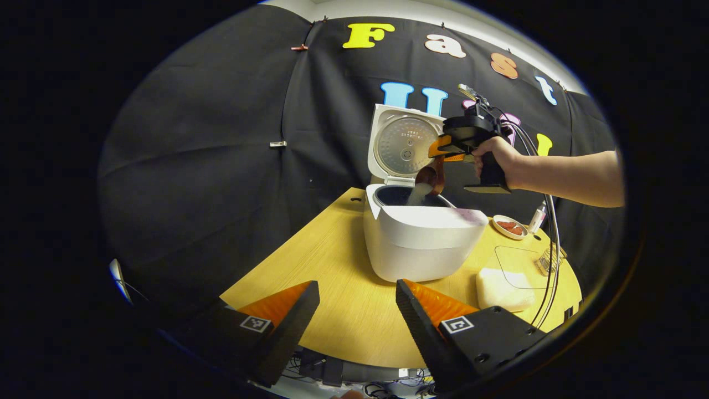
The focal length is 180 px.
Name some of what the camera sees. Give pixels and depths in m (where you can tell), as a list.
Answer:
- white block (501,288)
- wire rack (548,259)
- small bottle (537,217)
- small dish (509,226)
- table (332,260): 0.411 m
- dark inner pot (399,195): 0.534 m

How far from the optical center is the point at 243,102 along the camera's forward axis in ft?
1.73

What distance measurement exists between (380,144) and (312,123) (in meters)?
0.55

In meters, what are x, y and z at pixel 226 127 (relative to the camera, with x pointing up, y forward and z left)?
(0.347, 0.510, 0.513)

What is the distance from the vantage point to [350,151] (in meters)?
0.89

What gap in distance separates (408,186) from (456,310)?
48.3 cm

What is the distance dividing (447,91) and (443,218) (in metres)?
0.80

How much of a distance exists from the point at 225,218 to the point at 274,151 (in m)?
0.45

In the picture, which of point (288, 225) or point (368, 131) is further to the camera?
point (288, 225)

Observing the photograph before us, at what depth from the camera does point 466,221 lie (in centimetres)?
28.1

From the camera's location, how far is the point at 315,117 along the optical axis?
0.82 metres

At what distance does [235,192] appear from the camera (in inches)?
25.90

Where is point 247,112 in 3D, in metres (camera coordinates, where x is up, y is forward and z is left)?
(0.451, 0.572, 0.466)

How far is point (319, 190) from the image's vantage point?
1009 millimetres

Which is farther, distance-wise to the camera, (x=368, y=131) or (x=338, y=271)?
(x=368, y=131)

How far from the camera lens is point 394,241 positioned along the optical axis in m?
0.29

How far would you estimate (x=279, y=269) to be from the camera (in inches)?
13.80

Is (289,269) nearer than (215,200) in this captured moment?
Yes
